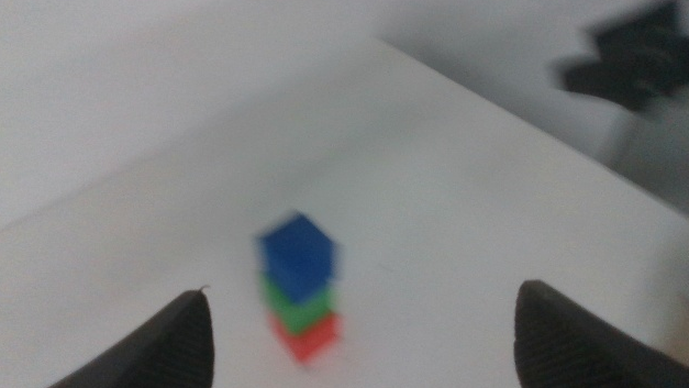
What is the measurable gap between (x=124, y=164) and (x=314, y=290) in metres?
0.393

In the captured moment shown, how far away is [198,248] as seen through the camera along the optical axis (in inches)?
23.92

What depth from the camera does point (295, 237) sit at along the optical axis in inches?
16.93

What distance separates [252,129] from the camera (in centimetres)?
75.4

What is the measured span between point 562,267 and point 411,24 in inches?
21.69

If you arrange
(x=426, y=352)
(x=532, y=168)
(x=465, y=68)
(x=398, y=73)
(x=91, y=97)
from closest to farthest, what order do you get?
(x=426, y=352) → (x=91, y=97) → (x=532, y=168) → (x=398, y=73) → (x=465, y=68)

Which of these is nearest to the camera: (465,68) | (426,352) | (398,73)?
(426,352)

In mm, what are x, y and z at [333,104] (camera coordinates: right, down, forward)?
(-18, -142, 796)

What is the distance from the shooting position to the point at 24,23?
0.504 meters

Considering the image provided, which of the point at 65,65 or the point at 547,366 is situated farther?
the point at 65,65

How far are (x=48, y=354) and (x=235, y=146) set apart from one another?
0.347m

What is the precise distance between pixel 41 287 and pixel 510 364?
522 millimetres

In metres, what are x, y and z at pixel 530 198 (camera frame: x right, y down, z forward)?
(0.251, 0.006, 0.670)

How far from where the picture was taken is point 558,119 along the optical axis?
0.921 m

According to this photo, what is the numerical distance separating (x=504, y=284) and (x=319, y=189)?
10.48 inches

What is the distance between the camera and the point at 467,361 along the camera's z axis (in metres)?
0.516

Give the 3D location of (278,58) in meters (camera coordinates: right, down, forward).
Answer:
(-0.100, -0.206, 0.761)

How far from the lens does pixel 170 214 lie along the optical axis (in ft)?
2.110

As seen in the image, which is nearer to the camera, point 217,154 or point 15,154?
point 15,154

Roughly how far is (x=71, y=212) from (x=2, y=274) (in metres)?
0.104

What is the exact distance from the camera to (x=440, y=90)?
82.6 centimetres

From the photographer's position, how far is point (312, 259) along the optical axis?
0.420 m

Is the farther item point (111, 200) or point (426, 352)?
point (111, 200)
